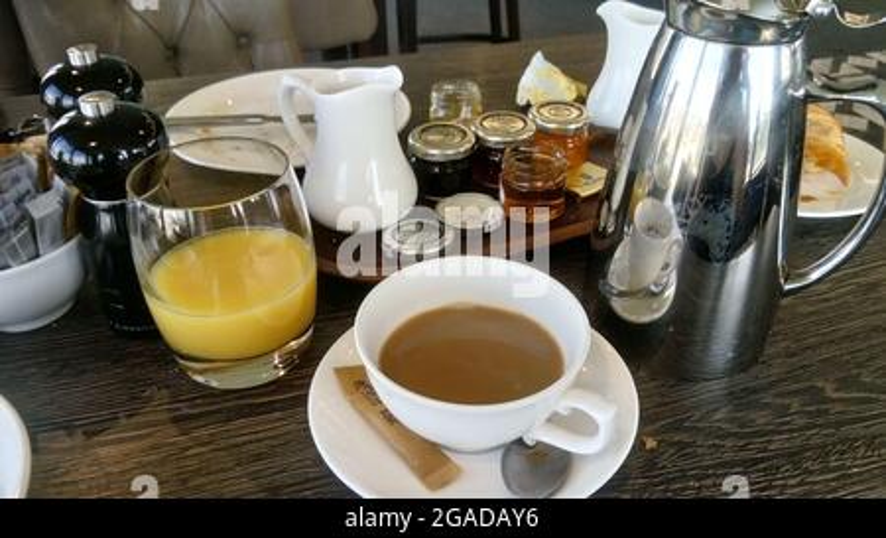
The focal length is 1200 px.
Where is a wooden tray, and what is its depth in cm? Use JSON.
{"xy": [491, 243], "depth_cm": 68.6}
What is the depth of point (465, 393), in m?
0.56
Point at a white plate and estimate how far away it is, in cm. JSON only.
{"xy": [477, 468], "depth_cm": 55.3}
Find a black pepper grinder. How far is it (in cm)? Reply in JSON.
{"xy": [103, 192], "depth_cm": 60.6}
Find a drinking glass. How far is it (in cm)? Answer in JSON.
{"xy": [225, 259], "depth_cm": 60.7}
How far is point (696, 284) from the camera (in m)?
0.59
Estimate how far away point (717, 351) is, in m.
0.61
